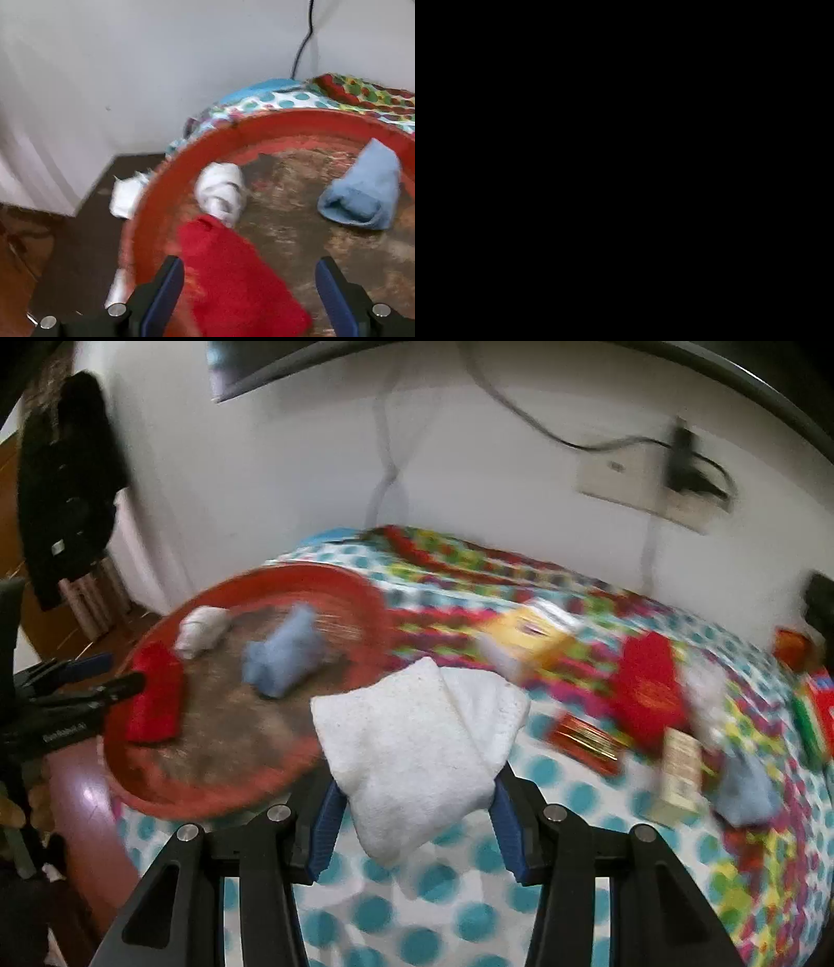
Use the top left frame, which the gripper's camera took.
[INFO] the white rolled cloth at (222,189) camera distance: 0.219 metres.
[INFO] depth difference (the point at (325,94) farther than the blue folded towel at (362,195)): 0.193 metres.
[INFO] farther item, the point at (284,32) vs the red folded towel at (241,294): The point at (284,32).
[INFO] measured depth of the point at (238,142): 0.314 metres.
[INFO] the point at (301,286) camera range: 0.170 metres.
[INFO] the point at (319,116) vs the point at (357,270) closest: The point at (357,270).
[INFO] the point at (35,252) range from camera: 1.056 metres.
